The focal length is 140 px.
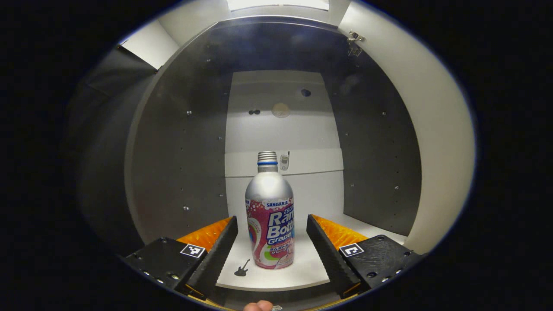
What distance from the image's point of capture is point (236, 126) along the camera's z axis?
381mm

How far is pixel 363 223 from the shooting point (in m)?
0.251

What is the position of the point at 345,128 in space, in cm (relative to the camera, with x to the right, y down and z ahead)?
(19.8, -8.6, 34.4)

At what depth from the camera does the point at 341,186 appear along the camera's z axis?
1.205 ft

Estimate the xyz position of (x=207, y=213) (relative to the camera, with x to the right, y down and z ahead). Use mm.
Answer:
(-126, 122, 213)

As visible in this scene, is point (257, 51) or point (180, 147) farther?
point (257, 51)

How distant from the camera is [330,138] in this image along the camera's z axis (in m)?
0.390

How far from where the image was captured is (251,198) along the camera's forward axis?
0.498 ft

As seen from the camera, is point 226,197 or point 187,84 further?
point 226,197

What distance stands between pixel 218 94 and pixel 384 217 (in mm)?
497

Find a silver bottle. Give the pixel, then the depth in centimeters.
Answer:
[270, 216], 13.9 centimeters

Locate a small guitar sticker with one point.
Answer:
(242, 268)

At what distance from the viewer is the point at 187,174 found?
0.568 ft

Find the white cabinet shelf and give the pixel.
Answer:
[311,268]

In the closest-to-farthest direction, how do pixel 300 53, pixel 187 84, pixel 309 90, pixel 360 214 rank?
pixel 187 84 → pixel 360 214 → pixel 300 53 → pixel 309 90

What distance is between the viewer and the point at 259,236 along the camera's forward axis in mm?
139

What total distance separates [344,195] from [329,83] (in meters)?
0.418

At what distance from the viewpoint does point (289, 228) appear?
14.5 cm

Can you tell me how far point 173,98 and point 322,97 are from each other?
1.435 feet

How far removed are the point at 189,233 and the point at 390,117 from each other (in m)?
0.383
